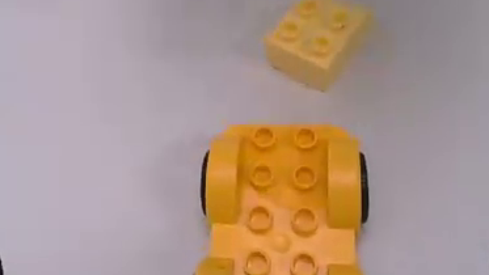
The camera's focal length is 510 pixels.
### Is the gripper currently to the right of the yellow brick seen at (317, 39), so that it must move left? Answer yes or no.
No.

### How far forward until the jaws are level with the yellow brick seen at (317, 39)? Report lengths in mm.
138

